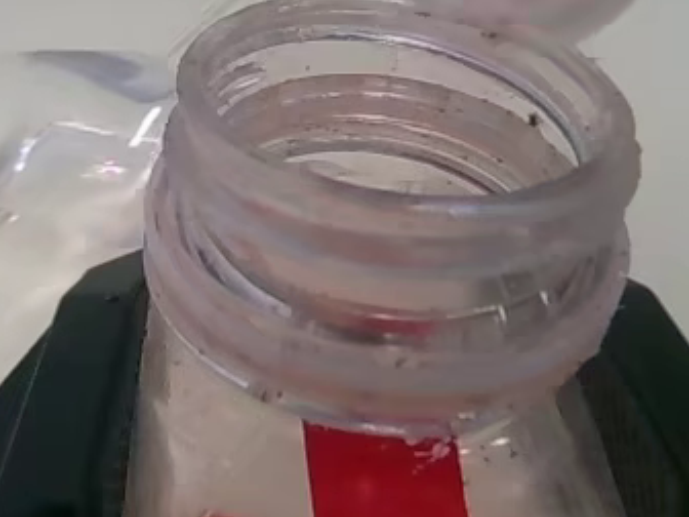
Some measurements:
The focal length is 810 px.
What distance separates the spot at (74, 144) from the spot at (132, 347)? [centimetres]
about 24.1 cm

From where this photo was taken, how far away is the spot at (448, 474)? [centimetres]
about 6.6 cm

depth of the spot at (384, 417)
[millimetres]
about 66 mm

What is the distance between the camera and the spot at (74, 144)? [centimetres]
about 29.0 cm

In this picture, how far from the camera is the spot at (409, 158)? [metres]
about 0.081 m

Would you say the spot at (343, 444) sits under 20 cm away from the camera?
yes

